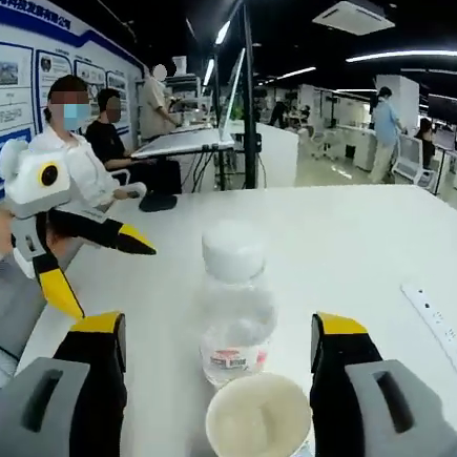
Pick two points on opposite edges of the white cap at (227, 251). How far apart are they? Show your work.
Real size ≈ 2.9 cm
Opposite edges: (203, 251), (264, 251)
Apparent size = 264 - 203 = 61 px
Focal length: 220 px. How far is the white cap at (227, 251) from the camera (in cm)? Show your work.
Distance = focal length · real size / apparent size = 220 · 2.9 / 61 = 10.5 cm
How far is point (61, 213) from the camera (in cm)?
20.2
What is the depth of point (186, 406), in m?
0.15
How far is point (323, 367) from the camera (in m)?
0.07
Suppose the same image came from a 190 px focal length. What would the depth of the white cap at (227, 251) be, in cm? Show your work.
Distance = focal length · real size / apparent size = 190 · 2.9 / 61 = 9.0 cm
